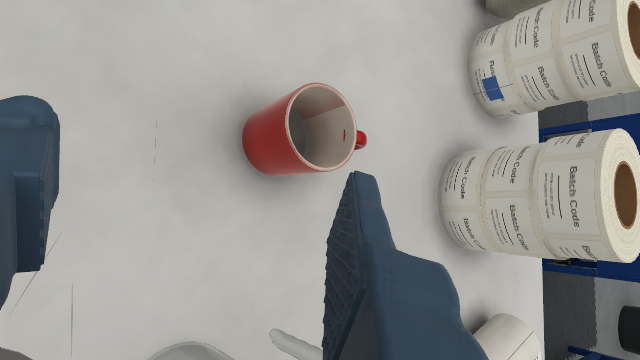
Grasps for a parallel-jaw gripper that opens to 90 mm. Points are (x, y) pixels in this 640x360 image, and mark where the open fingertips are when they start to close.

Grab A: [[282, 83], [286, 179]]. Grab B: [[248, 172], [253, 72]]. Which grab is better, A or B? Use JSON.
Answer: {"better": "A", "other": "slips"}

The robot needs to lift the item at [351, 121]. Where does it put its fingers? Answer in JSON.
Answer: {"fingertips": [[290, 86], [317, 178]]}

